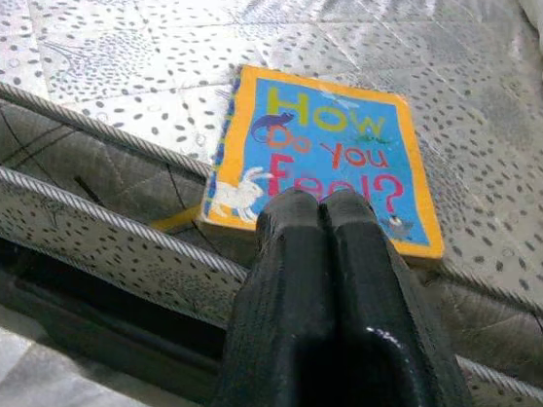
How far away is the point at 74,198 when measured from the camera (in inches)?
13.32

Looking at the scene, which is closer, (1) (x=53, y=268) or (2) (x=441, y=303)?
(2) (x=441, y=303)

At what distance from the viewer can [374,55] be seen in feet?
1.489

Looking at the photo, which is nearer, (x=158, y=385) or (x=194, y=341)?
(x=194, y=341)

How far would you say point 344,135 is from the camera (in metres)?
0.339

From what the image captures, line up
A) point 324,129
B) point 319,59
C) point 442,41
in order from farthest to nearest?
1. point 442,41
2. point 319,59
3. point 324,129

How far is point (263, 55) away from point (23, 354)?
543 mm

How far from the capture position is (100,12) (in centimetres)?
41.1

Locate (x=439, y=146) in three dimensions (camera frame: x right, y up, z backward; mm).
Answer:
(160, 54, -367)

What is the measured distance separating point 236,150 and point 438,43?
36.1cm

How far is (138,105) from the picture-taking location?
33.5cm

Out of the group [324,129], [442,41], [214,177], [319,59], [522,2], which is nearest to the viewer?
[214,177]

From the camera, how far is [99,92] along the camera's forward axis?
33.8 centimetres

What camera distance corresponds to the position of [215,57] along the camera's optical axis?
394mm

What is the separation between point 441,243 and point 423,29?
37.4 centimetres

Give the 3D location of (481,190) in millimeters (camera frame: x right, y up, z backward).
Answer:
(184, 11, -339)

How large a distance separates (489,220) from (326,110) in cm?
16.7

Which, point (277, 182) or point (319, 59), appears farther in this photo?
point (319, 59)

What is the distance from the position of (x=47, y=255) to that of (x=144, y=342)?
5.81 inches

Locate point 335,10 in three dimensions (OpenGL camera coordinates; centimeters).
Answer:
(8.5, 25.6, -51.2)

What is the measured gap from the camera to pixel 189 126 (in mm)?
329

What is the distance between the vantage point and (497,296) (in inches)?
10.91

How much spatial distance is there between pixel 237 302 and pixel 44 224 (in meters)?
0.385
